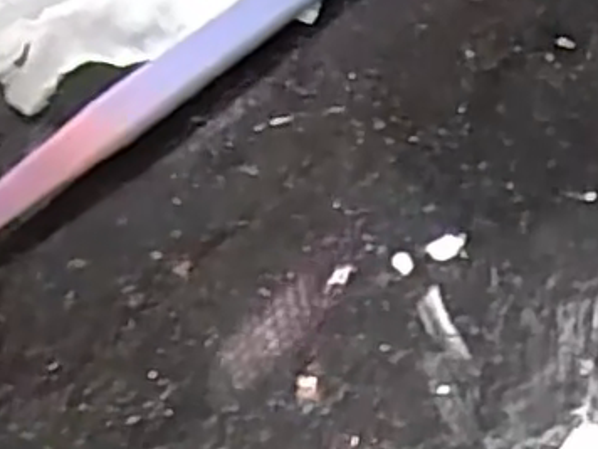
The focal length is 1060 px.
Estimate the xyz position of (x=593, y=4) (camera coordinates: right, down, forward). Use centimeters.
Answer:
(5.2, -3.9, 18.5)

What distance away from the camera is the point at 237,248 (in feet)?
0.51

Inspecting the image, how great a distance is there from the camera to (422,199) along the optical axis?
0.16m

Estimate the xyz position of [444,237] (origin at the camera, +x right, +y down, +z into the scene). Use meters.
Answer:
(0.021, 0.002, 0.153)

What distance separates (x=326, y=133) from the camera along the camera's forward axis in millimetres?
170

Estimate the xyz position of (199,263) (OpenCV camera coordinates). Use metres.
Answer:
(-0.015, 0.006, 0.154)

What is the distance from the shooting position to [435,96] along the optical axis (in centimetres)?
17.4

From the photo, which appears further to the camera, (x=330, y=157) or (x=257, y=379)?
(x=330, y=157)

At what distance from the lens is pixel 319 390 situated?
0.454 feet

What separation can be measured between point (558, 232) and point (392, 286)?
25 millimetres

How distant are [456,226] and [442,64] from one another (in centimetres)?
3.7

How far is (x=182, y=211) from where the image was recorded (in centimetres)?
16.2

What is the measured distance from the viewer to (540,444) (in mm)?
130

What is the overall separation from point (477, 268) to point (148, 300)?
4.7 centimetres

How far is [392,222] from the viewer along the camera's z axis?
0.16 m

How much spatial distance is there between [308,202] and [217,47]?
0.118ft

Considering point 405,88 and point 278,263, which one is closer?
point 278,263

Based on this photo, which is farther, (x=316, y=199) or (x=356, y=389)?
(x=316, y=199)

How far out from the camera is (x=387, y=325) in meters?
0.14

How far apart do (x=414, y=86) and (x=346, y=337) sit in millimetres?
52

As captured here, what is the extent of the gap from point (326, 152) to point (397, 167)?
0.01m
